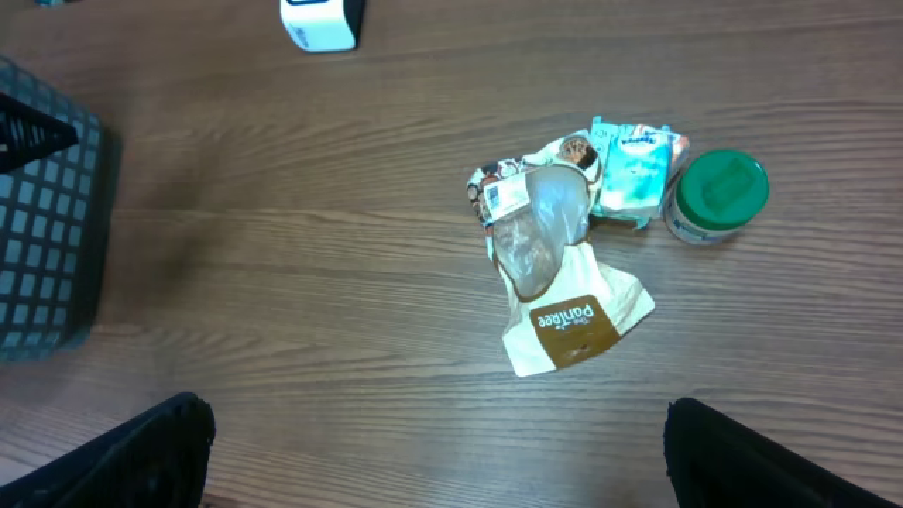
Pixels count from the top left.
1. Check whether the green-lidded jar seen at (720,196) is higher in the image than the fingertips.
Yes.
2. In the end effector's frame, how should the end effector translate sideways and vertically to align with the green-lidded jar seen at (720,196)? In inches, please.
8.7 inches to the right / 1.7 inches down.
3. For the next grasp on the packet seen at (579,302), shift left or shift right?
Right.
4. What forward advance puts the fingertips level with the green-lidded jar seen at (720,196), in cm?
28.7 centimeters.
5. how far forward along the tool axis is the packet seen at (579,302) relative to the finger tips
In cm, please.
27.6 centimeters.
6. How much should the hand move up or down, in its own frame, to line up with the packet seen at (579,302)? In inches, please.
5.4 inches down.
